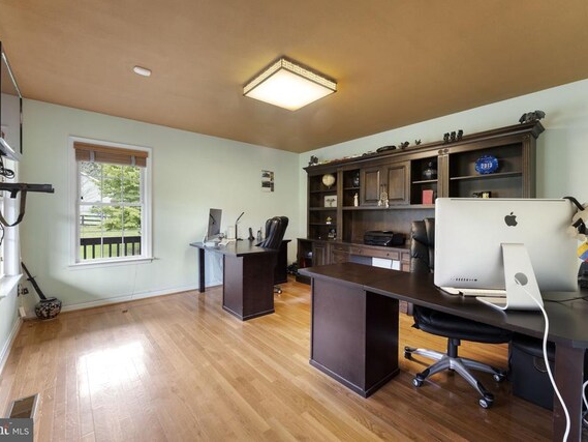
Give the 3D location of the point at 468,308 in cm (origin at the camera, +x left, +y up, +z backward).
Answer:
(-80, -40, -127)

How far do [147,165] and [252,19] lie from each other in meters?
2.85

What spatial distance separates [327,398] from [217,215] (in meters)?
3.05

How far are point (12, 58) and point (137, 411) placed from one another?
2.98 metres

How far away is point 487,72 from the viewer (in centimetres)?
250

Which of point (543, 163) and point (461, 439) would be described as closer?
point (461, 439)

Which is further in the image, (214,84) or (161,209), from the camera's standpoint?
(161,209)

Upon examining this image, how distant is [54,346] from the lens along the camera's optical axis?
8.23 feet

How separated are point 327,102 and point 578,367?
119 inches

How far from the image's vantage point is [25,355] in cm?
233

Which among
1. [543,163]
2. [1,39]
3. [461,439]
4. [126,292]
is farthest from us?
[126,292]

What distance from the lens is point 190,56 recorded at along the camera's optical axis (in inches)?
88.9

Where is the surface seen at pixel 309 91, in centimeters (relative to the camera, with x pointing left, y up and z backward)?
(-15, 126, -267)

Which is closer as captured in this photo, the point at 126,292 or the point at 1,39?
the point at 1,39

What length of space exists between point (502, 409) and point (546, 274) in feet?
3.39

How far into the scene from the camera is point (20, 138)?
2233mm

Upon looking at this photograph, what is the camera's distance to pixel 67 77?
2.60 meters

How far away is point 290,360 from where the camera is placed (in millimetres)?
2313

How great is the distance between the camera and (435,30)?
6.36 feet

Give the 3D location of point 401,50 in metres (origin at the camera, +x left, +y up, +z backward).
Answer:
(-0.85, 1.35, -2.17)

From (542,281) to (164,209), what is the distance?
421 cm

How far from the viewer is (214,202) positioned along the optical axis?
462 centimetres

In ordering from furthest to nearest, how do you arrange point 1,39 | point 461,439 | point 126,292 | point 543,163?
point 126,292, point 543,163, point 1,39, point 461,439
